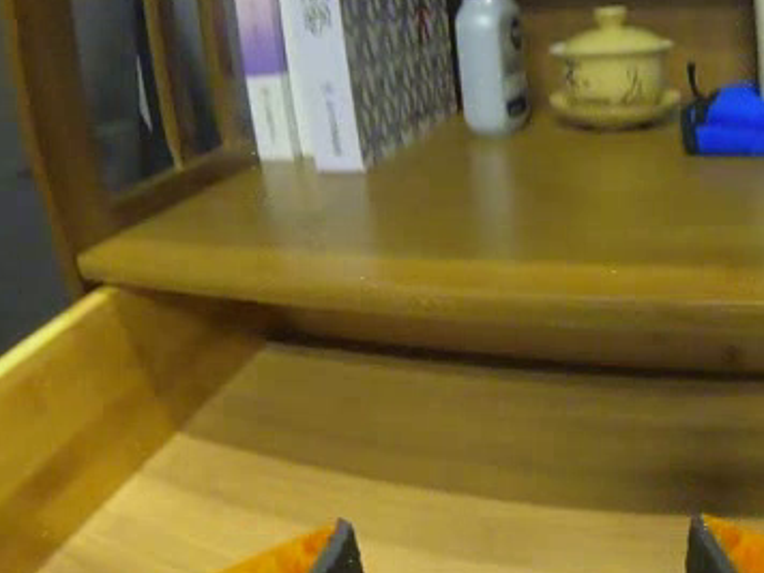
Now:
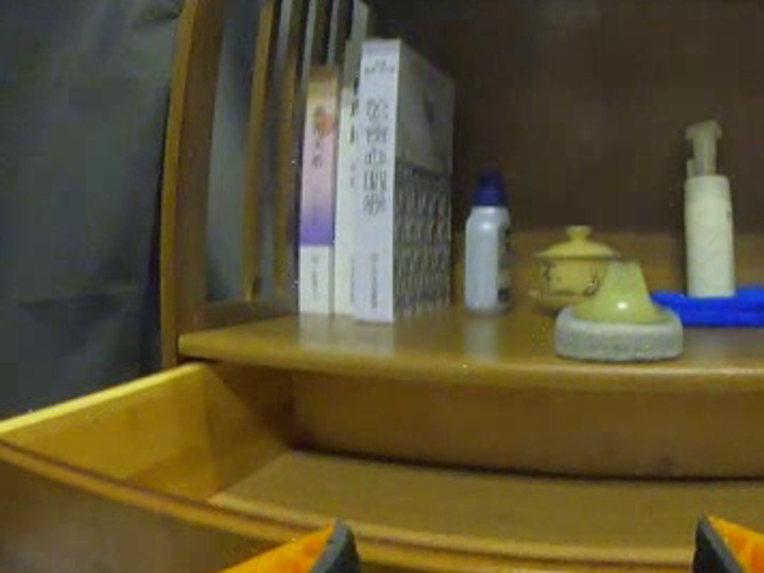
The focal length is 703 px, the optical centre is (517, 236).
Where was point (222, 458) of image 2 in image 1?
[171, 389]
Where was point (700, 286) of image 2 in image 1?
out of view
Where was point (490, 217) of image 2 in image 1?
[487, 8]
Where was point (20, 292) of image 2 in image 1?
[7, 163]
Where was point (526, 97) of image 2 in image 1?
out of view
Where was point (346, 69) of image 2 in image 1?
out of view
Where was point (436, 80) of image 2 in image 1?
out of view
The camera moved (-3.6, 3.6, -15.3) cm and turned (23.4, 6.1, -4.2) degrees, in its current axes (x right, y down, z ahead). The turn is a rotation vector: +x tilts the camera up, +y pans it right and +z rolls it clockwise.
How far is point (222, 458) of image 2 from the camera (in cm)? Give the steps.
In image 1: (171, 389)
Lens distortion: too large to triangulate
Depth ≈ 40.8 cm
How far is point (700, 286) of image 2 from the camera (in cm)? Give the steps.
In image 1: out of view, so can't triangulate
Depth ≈ 61.2 cm
